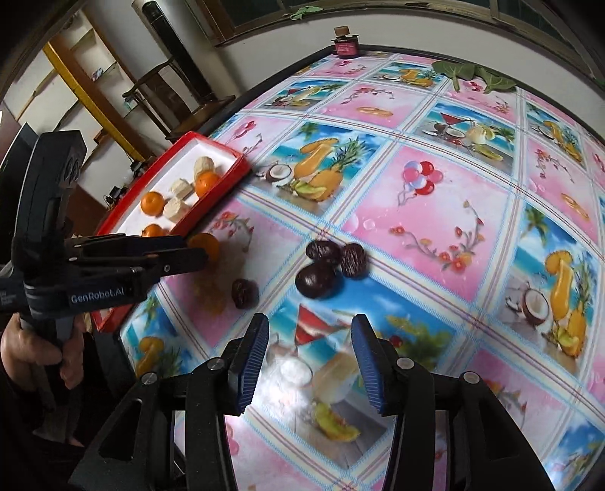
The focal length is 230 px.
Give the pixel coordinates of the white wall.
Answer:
(287, 49)

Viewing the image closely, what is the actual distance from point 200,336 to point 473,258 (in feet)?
0.80

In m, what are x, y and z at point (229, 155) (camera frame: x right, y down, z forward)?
(-0.108, -0.142, 0.281)

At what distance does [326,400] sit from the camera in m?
0.14

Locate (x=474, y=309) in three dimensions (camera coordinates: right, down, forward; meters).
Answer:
(0.120, 0.036, 0.135)

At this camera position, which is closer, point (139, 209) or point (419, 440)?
point (419, 440)

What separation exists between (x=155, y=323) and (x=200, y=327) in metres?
0.07

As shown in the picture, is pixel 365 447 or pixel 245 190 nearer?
pixel 365 447

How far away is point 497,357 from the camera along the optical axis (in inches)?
4.50

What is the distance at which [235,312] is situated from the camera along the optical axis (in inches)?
7.52

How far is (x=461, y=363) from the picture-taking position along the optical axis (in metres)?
0.12

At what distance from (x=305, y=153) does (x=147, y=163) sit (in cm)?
187.0

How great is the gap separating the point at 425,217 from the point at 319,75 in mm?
404

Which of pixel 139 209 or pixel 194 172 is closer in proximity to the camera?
pixel 194 172

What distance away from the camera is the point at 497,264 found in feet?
0.46

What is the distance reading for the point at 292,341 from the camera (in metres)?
0.17

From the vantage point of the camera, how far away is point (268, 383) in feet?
0.51

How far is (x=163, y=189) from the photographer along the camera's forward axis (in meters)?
0.32

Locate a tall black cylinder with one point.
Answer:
[178,49]
